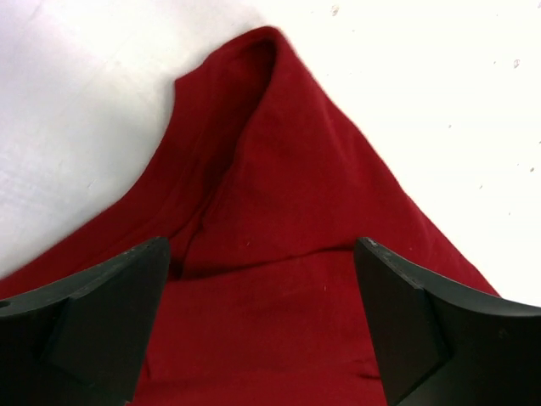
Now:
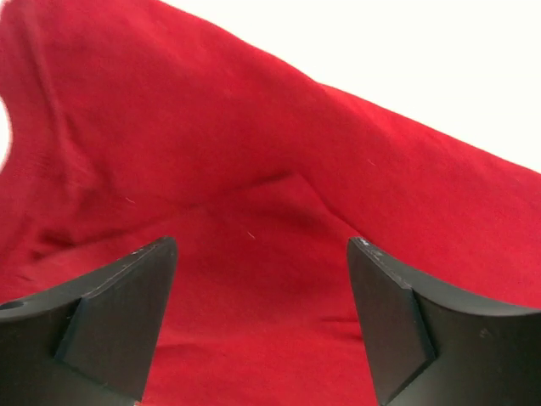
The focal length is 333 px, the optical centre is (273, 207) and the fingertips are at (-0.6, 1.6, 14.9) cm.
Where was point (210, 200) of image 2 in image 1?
[305, 254]
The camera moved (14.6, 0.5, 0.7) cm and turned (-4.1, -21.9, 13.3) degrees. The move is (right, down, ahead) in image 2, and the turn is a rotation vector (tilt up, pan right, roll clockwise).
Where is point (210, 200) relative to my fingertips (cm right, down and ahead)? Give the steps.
Same point in image 1: (305, 254)
Lens distortion: small
Corrected for the turn = (305, 254) rotated by (4.1, 21.9, -13.3) degrees = (452, 209)
Parallax in x = 452 − 210 = 242 px
Pixels from centre = 452 − 273 = 179 px
Depth = (focal length × move right − pixels from centre × move ahead) / parallax = (333 × 14.6 − 179 × 0.7) / 242 = (4861.8 − 125.3) / 242 = 4736.5 / 242 = 19.6 cm
Right of the camera = (x − centre x) × depth / focal length = (210 − 273) × 19.6 / 333 = -3.7 cm
Down from the camera = (y − centre y) × depth / focal length = (200 − 207) × 19.6 / 333 = -0.4 cm
From the fingertips = (right, down, depth) − fingertips = (-3.7, -0.4, 19.6) − (-0.6, 1.6, 14.9) = (-3.1, -2.0, 4.7) cm
Between the fingers? no
